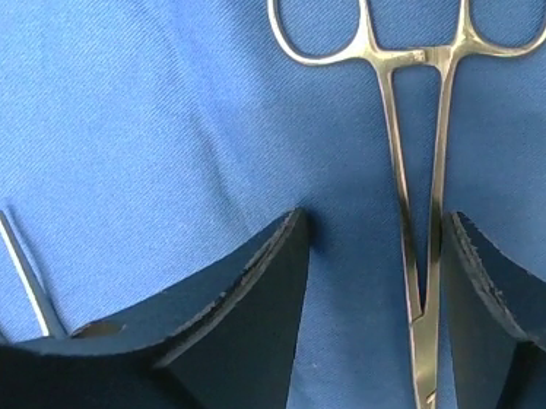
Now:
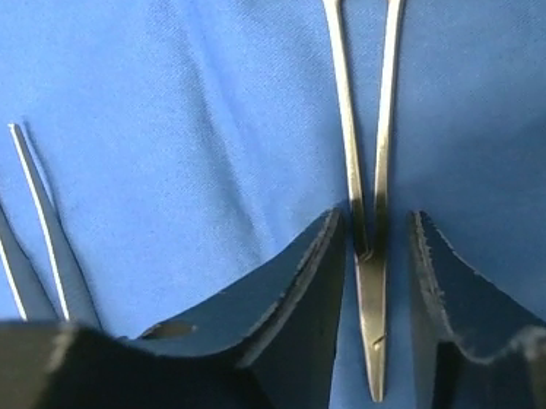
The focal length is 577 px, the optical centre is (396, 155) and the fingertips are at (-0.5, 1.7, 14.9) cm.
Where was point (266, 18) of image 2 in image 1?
[315, 90]
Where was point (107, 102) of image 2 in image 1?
[110, 181]
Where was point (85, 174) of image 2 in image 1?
[84, 256]
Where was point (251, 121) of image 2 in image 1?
[280, 192]
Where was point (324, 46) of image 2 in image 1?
[376, 117]
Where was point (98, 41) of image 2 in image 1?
[97, 117]
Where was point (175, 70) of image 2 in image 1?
[188, 145]
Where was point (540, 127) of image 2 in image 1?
out of view
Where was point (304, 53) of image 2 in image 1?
[352, 124]
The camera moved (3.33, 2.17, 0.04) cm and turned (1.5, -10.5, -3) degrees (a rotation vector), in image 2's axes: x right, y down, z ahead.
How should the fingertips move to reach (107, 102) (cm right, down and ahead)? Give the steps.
Match in image 1: (110, 181)
Lens distortion: small
Without the rotation = (110, 181) rotated by (-1.5, 10.5, 3) degrees = (230, 183)
Disparity in x = 230 - 107 = 123 px
Pixels from centre = 230 - 396 = -166 px
Depth = (focal length * move right - pixels from centre * move ahead) / disparity = (577 * 3.33 - (-166) * 0.04) / 123 = (1921.41 - (-6.64)) / 123 = 1928.05 / 123 = 15.7 cm
Right of the camera = (x - centre x) * depth / focal length = (107 - 396) * 15.7 / 577 = -7.9 cm
Down from the camera = (y - centre y) * depth / focal length = (102 - 155) * 15.7 / 577 = -1.4 cm
Offset = (right, down, depth) - fingertips = (-7.9, -1.4, 15.7) - (-0.5, 1.7, 14.9) = (-7.4, -3.1, 0.8) cm
Would the fingertips close on that exact spot? no
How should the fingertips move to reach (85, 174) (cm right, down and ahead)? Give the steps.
Match in image 1: (84, 256)
Lens distortion: small
Without the rotation = (84, 256) rotated by (-1.5, 10.5, 3) degrees = (204, 251)
Disparity in x = 204 - 85 = 119 px
Pixels from centre = 204 - 396 = -192 px
Depth = (focal length * move right - pixels from centre * move ahead) / disparity = (577 * 3.33 - (-192) * 0.04) / 119 = (1921.41 - (-7.68)) / 119 = 1929.09 / 119 = 16.2 cm
Right of the camera: about -8.9 cm
Down from the camera: about 0.5 cm
Offset = (right, down, depth) - fingertips = (-8.9, 0.5, 16.2) - (-0.5, 1.7, 14.9) = (-8.4, -1.2, 1.3) cm
Would the fingertips close on that exact spot? no
